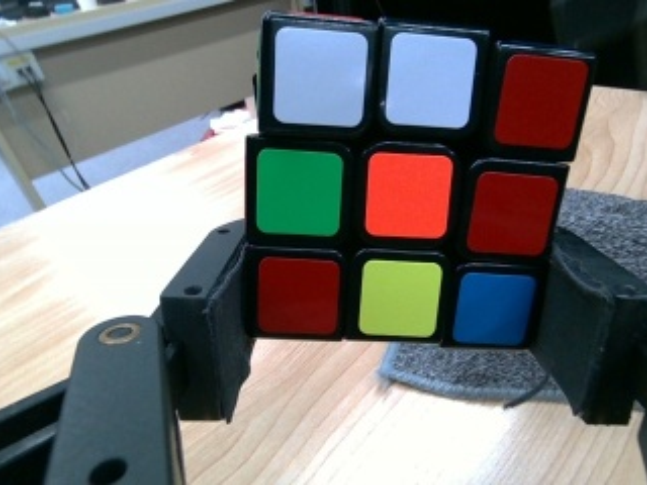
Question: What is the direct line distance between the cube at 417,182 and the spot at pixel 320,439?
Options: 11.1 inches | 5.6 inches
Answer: 5.6 inches

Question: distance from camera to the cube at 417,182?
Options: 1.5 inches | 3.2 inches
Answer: 3.2 inches

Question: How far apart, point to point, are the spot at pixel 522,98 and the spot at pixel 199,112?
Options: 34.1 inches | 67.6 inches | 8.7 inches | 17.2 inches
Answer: 67.6 inches

